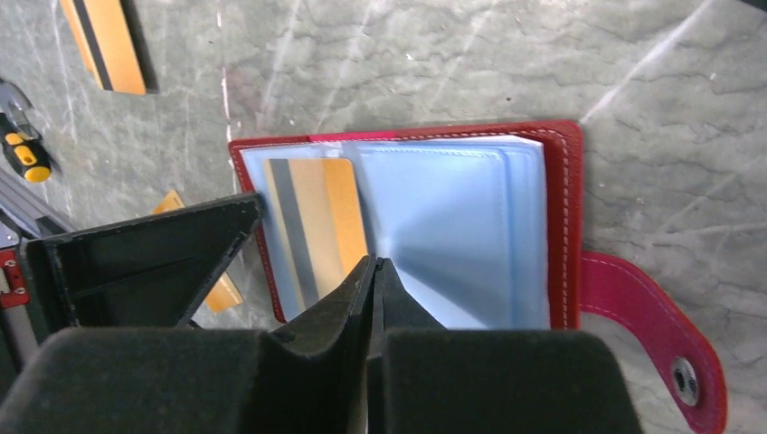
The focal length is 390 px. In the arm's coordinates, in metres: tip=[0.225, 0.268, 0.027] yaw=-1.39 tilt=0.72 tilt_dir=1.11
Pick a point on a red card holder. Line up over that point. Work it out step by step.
Red card holder: pixel (563, 226)
Spot straight below the gripper: (399, 246)
Offset right in the image ≈ 0.060 m
Offset up in the image ≈ 0.029 m
Image right, in the arm's axes = (cos(yaw), sin(yaw)) = (cos(-1.39), sin(-1.39)) = (0.180, -0.984)
Image up, in the arm's axes = (-sin(yaw), cos(yaw)) = (0.984, 0.180)
Move = offset right * image right + offset up * image up = 0.060 * (0.180, -0.984) + 0.029 * (0.984, 0.180) = (0.039, -0.054) m
New position = tip + move = (0.225, 0.268) + (0.039, -0.054) = (0.264, 0.214) m
Length of the move = sqrt(0.039^2 + (-0.054)^2) = 0.067 m
Lined up to begin with (within 0.02 m)? 0.067 >= 0.02, so no
